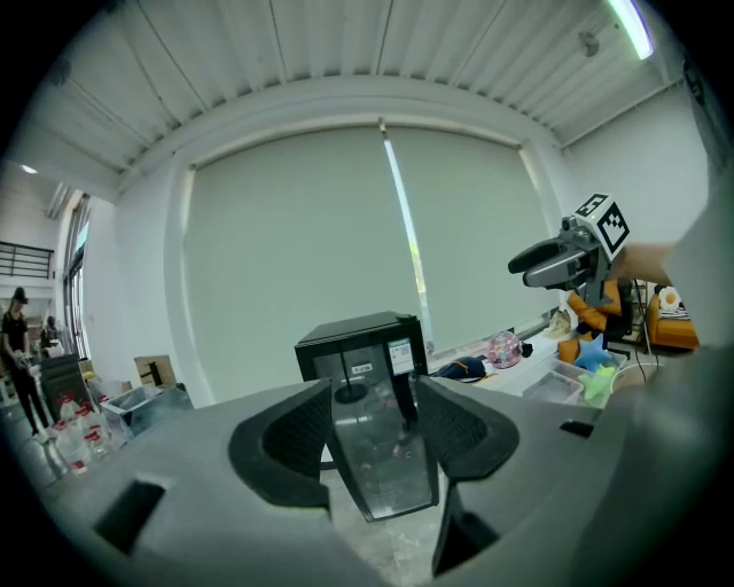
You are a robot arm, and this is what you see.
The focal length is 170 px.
[INFO] further back: pixel (231,302) or the fridge seen at (369,345): pixel (231,302)
[INFO] pixel (426,321) depth: 1.20 m
[INFO] the fridge seen at (369,345)–pixel (358,164) distance: 1.29 m
[INFO] pixel (497,377) camera distance: 1.03 m
[INFO] nearest to cam (pixel (399,365)|pixel (358,164)): pixel (399,365)
